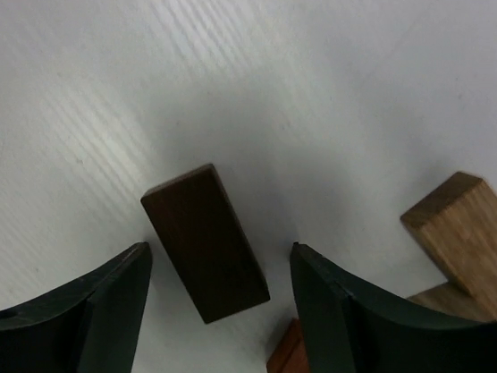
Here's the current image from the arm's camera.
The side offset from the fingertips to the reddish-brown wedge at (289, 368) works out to 3.1 centimetres to the right.
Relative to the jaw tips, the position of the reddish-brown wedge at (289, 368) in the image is lower.
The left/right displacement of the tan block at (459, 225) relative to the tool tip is 9.0 centimetres to the right.
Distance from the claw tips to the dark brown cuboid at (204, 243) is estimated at 1.5 centimetres.
